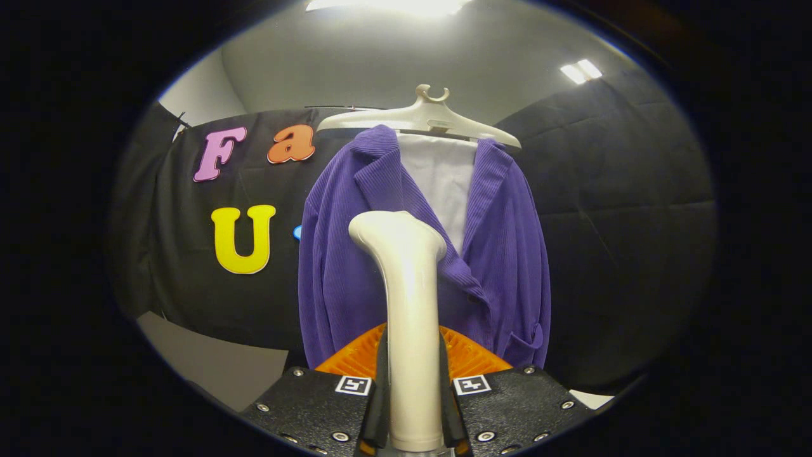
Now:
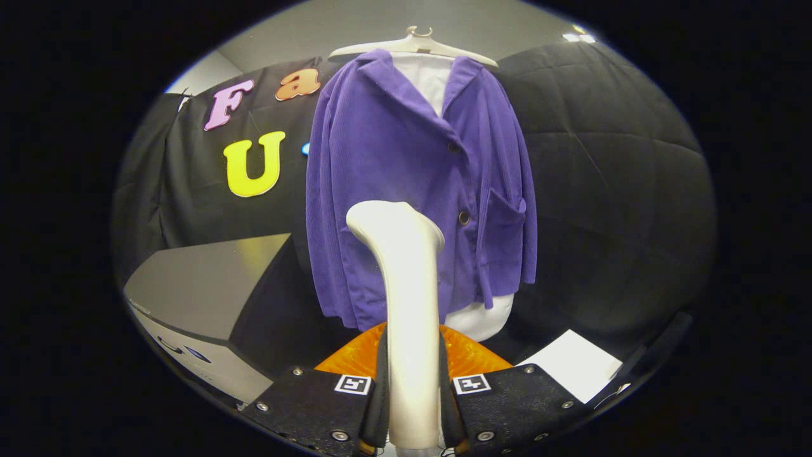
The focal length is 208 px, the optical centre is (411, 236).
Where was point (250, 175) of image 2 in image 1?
[238, 251]
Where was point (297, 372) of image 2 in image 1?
on the gripper
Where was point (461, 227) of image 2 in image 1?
hidden
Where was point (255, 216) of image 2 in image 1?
[245, 296]
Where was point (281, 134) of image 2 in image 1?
[272, 210]
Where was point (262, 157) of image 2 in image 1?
[251, 232]
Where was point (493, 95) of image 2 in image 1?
[524, 207]
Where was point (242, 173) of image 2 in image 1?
[230, 246]
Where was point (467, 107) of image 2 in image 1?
[499, 231]
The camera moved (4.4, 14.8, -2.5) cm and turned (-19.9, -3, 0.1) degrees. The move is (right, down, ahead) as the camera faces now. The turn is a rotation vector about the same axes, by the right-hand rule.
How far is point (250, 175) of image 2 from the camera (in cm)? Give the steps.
Same point in image 1: (238, 251)
Lens distortion: too large to triangulate
Depth ≈ 65.0 cm
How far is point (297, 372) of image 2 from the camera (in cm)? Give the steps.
Same point in image 1: it moves with the camera, so can't triangulate
Depth ≈ 6.1 cm
